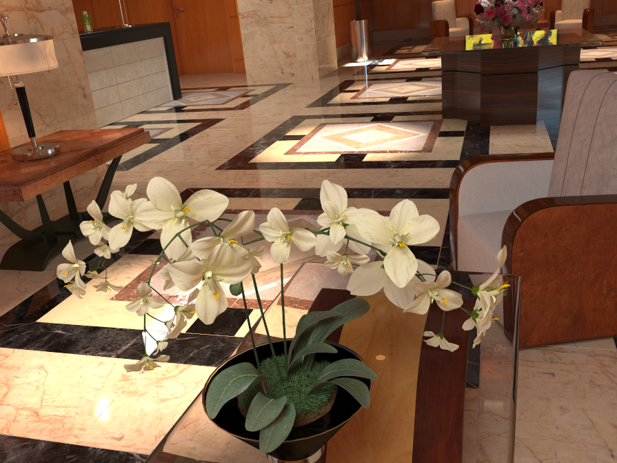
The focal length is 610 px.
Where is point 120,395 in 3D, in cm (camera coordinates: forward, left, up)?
(235, 71, -62)

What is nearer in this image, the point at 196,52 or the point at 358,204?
the point at 358,204

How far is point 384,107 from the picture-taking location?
7324 mm

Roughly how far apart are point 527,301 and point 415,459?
3.96 ft

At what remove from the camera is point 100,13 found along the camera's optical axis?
12.3 metres

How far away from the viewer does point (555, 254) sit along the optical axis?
7.17 feet

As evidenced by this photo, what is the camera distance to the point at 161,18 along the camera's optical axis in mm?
11952

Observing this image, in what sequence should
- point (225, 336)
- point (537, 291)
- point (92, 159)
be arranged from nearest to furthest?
point (537, 291) < point (225, 336) < point (92, 159)

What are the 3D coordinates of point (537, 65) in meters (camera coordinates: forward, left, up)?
(5.60, -2.12, 1.54)

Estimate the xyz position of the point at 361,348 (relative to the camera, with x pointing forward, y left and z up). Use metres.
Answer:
(1.59, -0.14, -0.30)

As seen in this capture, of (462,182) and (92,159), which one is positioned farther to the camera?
(92,159)

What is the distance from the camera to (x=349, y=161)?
16.9 feet

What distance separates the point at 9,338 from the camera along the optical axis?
112 inches

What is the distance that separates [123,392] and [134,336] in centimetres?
43

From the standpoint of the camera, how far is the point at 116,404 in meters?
2.29

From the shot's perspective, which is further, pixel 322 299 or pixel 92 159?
pixel 92 159

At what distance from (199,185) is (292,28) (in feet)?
19.4

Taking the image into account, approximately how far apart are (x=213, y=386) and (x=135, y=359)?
1.68m

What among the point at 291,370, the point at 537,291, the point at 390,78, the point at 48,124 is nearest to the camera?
the point at 291,370

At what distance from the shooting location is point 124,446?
6.80 ft

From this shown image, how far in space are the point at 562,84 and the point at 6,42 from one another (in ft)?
16.3

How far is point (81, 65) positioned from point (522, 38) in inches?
167

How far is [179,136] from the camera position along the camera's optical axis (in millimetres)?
6812
